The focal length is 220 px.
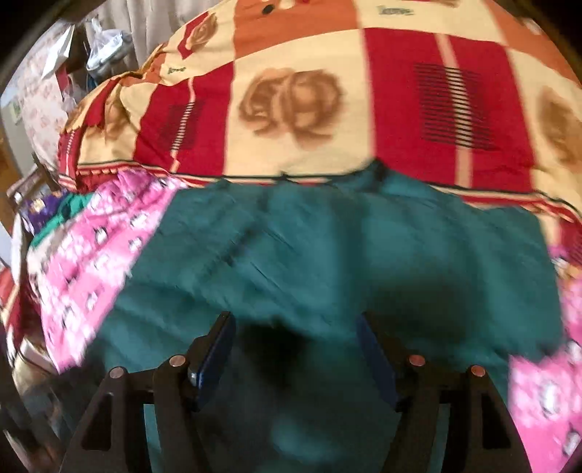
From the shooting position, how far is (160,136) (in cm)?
40.8

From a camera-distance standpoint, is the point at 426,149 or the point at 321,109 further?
the point at 321,109

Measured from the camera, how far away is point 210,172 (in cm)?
41.0

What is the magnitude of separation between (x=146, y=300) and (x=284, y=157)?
29.3 cm

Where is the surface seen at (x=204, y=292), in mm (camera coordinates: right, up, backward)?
(-81, -31, -192)

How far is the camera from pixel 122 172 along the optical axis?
1.282ft

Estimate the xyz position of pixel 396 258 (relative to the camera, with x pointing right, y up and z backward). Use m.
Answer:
(0.086, 0.000, -0.173)

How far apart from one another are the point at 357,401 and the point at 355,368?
0.080 ft

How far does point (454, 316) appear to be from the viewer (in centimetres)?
13.6

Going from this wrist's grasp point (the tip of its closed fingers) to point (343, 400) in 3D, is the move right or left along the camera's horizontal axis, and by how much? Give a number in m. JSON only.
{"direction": "right", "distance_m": 0.032}

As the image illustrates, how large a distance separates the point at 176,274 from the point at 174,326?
0.196 ft

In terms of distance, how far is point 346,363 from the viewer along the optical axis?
0.143 meters

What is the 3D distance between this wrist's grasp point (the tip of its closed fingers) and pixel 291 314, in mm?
27

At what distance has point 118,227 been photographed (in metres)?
0.418

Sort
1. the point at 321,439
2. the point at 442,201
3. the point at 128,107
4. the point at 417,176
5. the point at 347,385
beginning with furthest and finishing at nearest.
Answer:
1. the point at 128,107
2. the point at 417,176
3. the point at 442,201
4. the point at 347,385
5. the point at 321,439

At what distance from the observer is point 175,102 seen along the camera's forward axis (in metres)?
0.401

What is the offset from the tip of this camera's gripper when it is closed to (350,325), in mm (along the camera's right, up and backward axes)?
(38, -9, -17)

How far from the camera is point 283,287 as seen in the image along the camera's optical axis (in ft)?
0.543

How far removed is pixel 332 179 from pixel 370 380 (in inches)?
10.74

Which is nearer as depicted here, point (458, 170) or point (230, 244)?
point (230, 244)

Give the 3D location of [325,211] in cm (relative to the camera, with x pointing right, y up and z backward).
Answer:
(3.0, 4.5, -20.9)

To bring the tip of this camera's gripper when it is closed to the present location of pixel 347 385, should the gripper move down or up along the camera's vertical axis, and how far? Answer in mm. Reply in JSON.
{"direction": "down", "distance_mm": 49}

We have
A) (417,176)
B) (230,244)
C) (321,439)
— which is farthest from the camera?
(417,176)

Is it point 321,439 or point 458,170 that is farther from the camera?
point 458,170

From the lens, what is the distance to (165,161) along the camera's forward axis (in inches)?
16.73

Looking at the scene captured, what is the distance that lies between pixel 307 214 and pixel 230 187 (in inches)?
7.05

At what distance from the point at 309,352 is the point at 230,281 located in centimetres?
8.7
